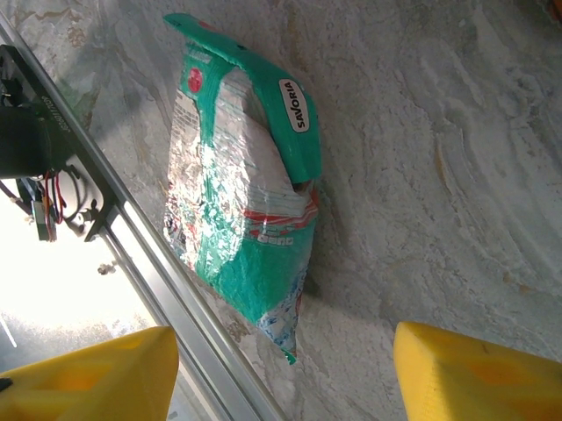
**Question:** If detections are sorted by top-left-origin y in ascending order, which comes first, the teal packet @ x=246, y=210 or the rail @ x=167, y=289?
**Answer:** the teal packet

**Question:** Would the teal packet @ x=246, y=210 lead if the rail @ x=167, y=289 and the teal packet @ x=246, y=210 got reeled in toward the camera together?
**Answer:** yes

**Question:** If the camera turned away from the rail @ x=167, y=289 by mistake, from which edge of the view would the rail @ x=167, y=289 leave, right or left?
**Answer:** left

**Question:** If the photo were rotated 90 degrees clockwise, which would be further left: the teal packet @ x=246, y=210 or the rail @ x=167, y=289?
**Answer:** the rail

